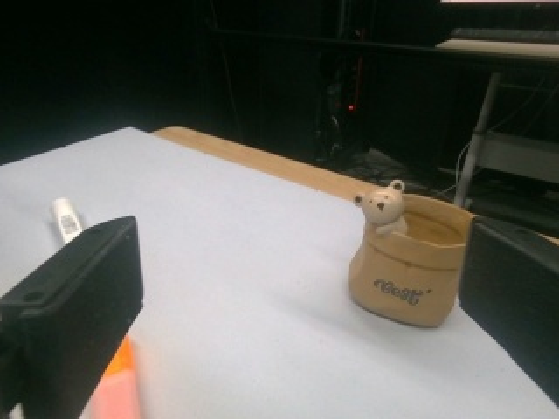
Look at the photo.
Is point (350,400) nearer to the camera than point (289,226), or the other way round? -> Point (350,400).
hey which is further back, point (371,75) or point (470,112) -> Point (371,75).
From this vantage point, how far off is point (88,89)? -> Around 102.6 cm.
What's the camera's distance to point (177,287)? -> Around 32.0 cm.
Give me the depth of point (470,131). -> Around 179.2 cm.
